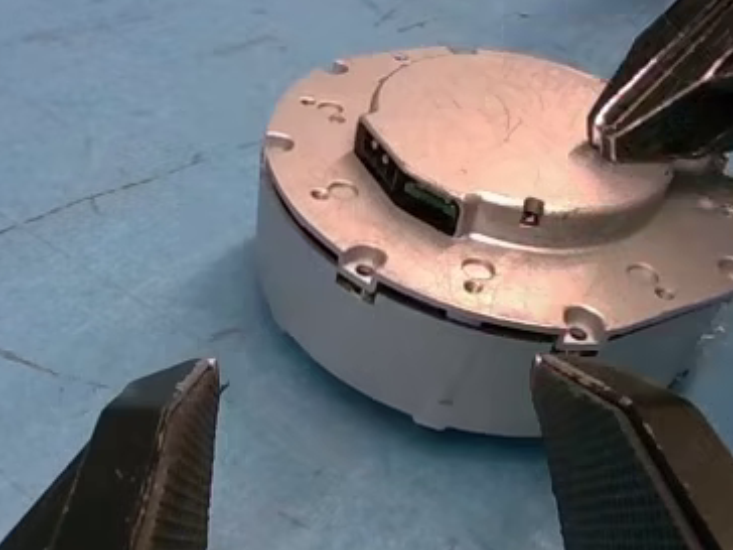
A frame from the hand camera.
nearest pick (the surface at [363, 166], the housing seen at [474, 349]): the housing seen at [474, 349]
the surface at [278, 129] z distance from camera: 15.5 centimetres
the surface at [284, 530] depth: 12.4 centimetres
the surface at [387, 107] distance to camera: 15.3 centimetres
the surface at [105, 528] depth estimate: 6.6 centimetres
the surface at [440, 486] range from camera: 13.7 centimetres
